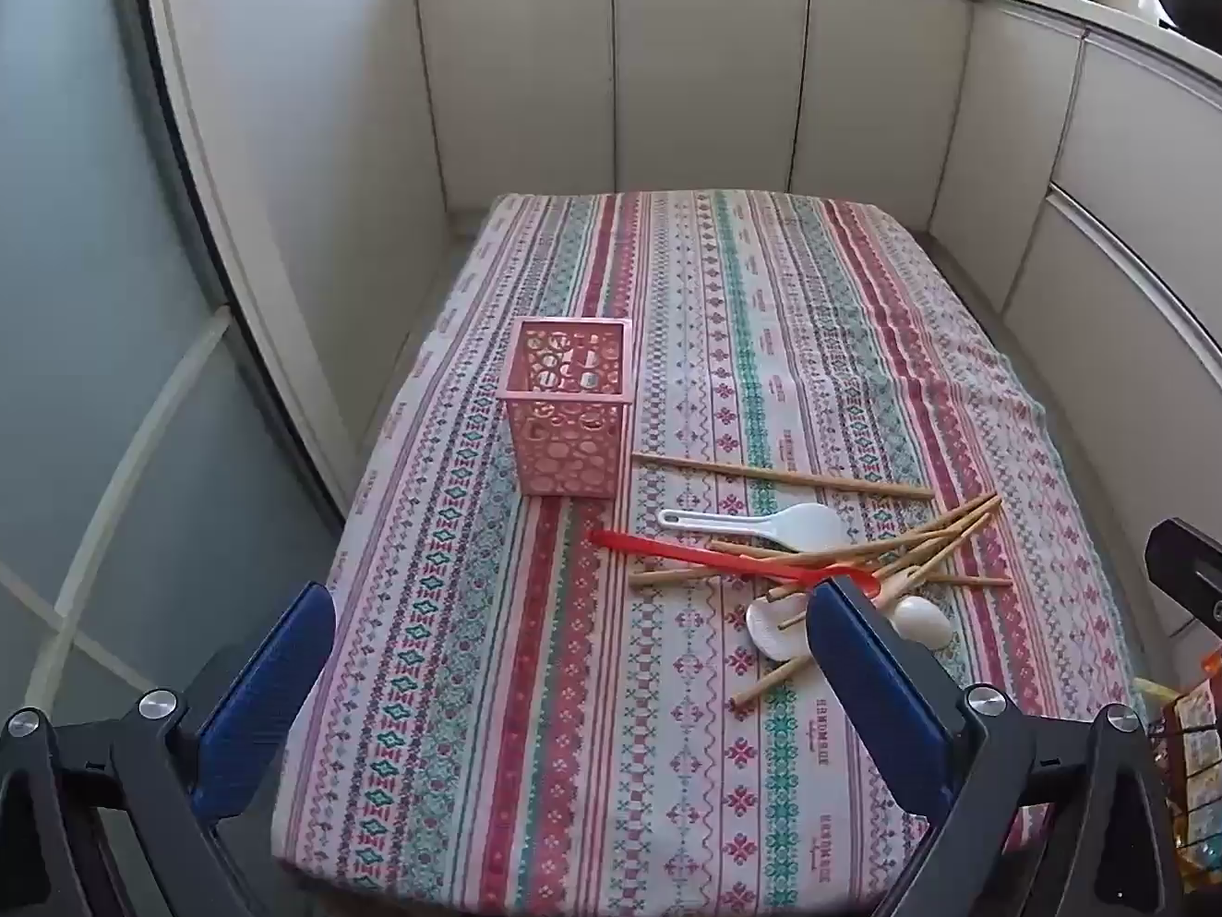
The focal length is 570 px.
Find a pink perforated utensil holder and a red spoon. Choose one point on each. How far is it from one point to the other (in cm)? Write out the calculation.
Pink perforated utensil holder: at (581, 433), depth ≈ 34.6 cm
Red spoon: at (623, 542), depth ≈ 36.6 cm
Gap across the image ≈ 7.7 cm
Depth gap = 36.6 − 34.6 = 2.0 cm
Total distance = √(gap across the image² + depth gap²) = √(7.7² + 2.0²) = 8.0 cm
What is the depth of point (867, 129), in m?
1.046
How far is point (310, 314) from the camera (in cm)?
70.8
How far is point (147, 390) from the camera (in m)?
0.287
